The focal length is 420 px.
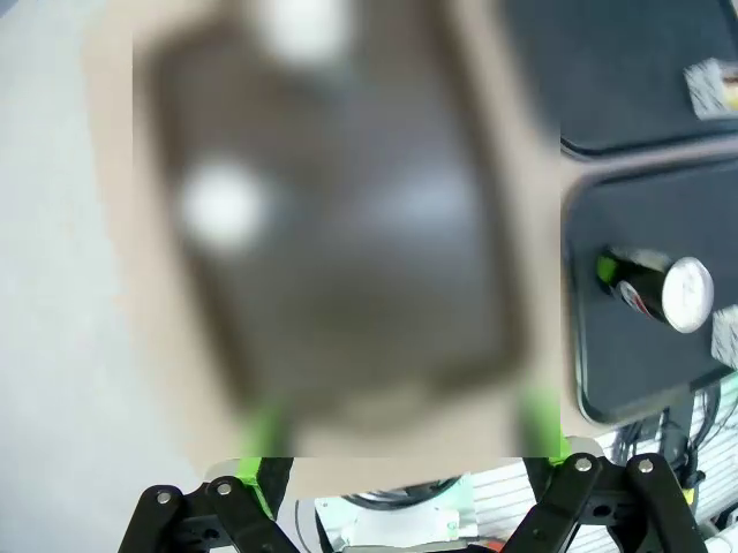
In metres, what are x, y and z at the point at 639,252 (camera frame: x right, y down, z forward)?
(0.227, -0.025, 0.300)

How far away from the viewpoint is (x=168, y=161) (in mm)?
344

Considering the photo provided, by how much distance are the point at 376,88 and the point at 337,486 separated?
0.398 m

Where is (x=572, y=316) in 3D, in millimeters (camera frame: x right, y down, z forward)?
(194, 32, 365)

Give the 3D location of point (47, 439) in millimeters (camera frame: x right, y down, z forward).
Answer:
(-462, 226, 443)

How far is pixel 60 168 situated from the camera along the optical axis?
1.167 feet

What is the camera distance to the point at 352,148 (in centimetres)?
34.3

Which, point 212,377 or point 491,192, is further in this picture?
point 212,377

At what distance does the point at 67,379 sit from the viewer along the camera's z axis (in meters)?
0.413

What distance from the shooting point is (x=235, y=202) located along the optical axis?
1.167 feet

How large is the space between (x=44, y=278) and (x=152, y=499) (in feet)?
1.451

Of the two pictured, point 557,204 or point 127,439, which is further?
point 127,439

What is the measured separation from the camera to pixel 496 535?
604 millimetres

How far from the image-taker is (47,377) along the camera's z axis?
1.364ft

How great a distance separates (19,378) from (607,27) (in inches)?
32.44

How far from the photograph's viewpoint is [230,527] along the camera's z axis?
8.2 centimetres

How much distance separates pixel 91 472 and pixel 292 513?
31.9 cm

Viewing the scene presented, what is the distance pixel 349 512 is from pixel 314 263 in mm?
412

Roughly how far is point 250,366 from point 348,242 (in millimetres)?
155

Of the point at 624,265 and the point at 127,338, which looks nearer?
the point at 624,265

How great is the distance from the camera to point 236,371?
39.1 cm
